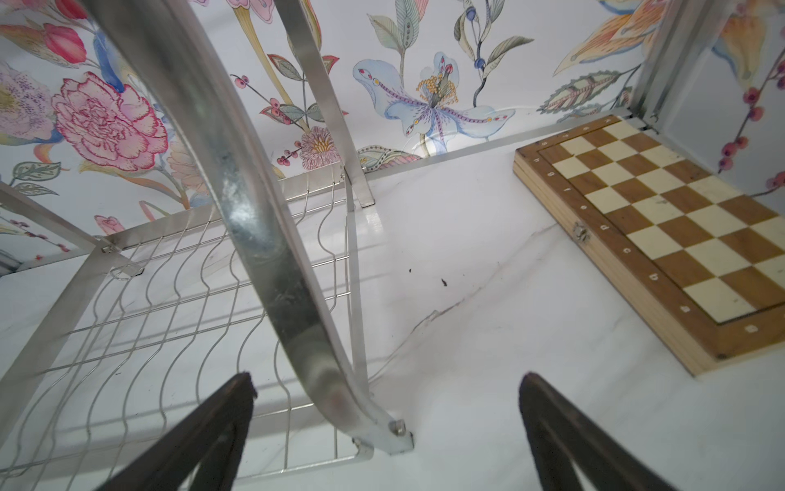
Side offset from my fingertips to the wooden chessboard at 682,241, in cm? 24.4 centimetres to the right.
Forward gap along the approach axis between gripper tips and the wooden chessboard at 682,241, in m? 0.129 metres.
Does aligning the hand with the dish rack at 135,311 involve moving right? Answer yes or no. No.
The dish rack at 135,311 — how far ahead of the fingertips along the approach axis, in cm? 23.5 centimetres.
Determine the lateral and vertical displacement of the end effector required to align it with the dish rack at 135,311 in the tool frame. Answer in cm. 33.8 centimetres to the left and 17.3 centimetres down.
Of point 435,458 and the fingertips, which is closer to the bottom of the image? Point 435,458.
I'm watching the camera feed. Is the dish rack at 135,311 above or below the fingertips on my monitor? Above.
